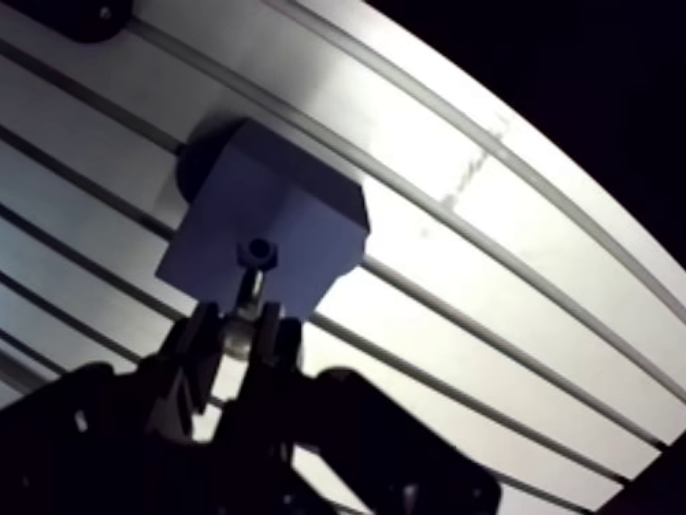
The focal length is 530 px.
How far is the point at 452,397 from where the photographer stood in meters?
0.364

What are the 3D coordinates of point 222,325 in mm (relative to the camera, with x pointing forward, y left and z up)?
(168, 39, -22)

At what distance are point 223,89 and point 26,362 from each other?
26.0 cm

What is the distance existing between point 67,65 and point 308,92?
0.143 meters

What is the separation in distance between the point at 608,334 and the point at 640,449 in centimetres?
14.4

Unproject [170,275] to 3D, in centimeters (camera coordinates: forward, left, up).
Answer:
(23.7, 8.1, -0.8)

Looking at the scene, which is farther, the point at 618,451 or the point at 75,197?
the point at 618,451

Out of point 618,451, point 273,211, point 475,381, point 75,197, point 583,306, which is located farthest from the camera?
point 618,451

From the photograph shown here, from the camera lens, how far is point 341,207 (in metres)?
0.235

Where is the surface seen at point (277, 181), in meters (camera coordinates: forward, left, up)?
(0.222, 0.028, 0.032)

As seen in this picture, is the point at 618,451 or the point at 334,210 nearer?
the point at 334,210

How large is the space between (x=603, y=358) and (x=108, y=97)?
1.231 ft

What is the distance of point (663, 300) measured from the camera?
1.107 feet

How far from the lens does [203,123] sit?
0.912 ft

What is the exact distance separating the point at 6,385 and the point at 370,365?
0.924 ft

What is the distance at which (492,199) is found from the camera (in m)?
0.300

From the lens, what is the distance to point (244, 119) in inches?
10.79

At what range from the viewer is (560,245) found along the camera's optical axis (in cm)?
31.2

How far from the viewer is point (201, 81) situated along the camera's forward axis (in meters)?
0.268

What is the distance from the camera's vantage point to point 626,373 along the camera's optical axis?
0.357 metres

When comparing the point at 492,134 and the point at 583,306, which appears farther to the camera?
the point at 583,306

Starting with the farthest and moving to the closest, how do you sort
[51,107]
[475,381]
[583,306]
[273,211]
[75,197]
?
[475,381]
[583,306]
[75,197]
[51,107]
[273,211]

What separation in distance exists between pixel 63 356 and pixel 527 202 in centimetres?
33.6
